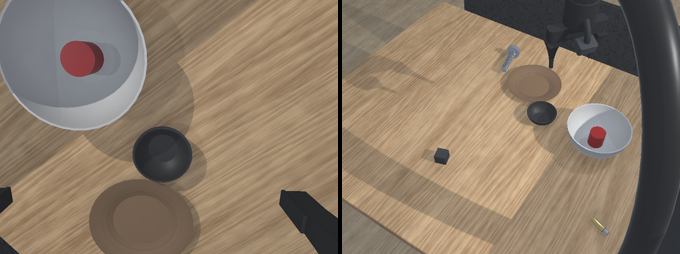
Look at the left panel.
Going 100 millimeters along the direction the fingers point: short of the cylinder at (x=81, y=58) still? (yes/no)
Yes
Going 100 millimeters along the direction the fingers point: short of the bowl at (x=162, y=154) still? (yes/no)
Yes
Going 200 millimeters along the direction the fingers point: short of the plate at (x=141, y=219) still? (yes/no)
Yes
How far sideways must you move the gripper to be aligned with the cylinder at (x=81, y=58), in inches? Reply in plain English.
The lateral move that lines the hand up with the cylinder at (x=81, y=58) is 4.2 inches left.
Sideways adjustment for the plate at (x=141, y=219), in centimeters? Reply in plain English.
Measured left/right from the fingertips, the plate at (x=141, y=219) sits 4.2 centimeters left.
